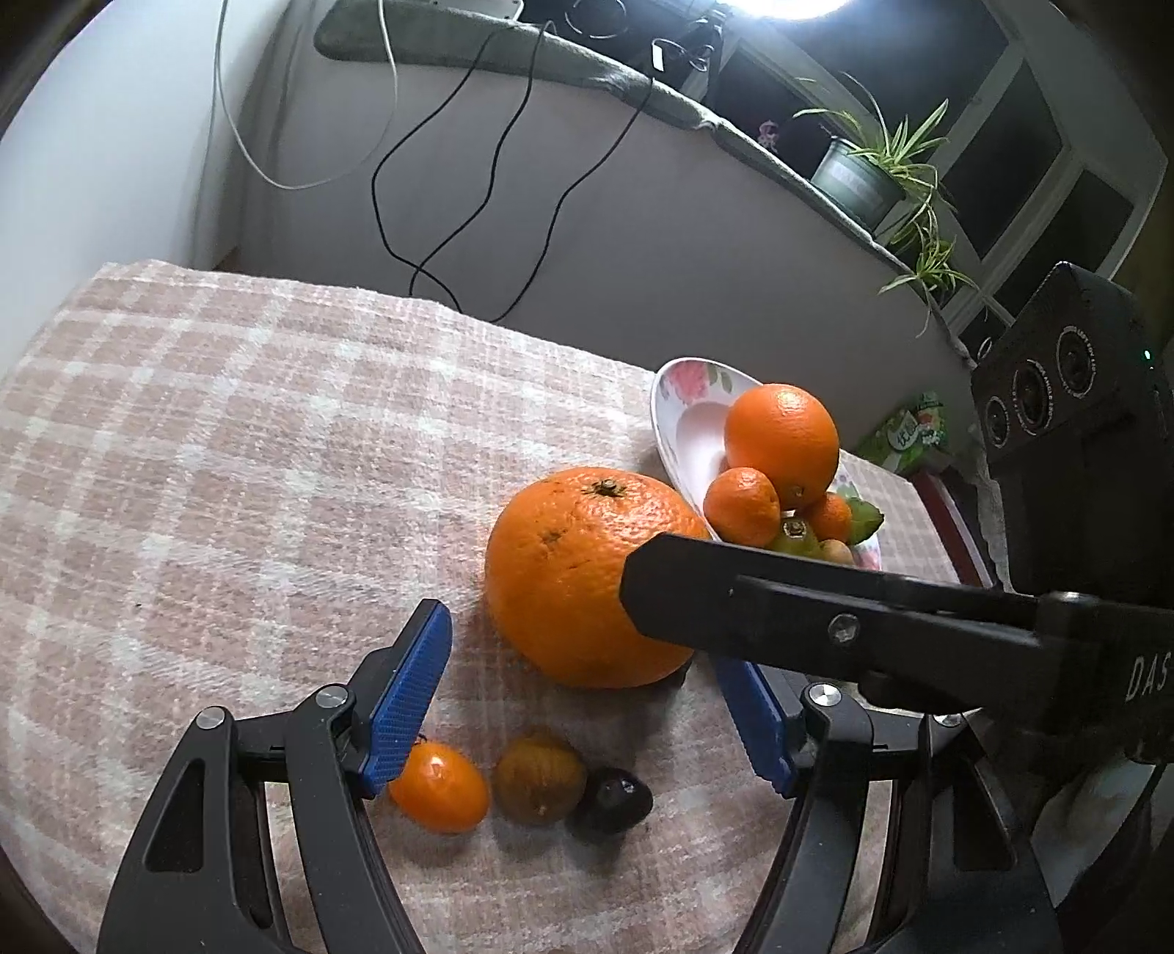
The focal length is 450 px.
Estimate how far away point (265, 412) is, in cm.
15.0
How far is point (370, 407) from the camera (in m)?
0.177
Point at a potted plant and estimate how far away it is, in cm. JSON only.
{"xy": [866, 173], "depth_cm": 44.5}
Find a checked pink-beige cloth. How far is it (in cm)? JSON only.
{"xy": [242, 475], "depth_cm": 13.2}
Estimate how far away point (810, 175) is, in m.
0.934
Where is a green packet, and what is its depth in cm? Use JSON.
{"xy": [907, 442], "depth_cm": 77.8}
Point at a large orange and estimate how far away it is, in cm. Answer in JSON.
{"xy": [564, 538], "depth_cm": 11.7}
